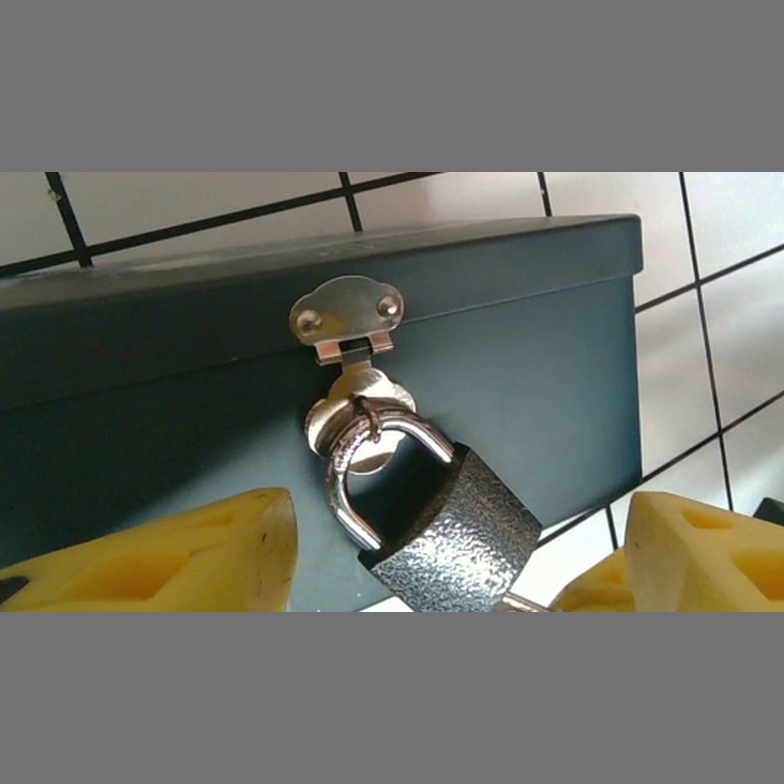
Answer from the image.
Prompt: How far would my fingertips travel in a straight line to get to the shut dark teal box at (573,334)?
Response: 63 millimetres.

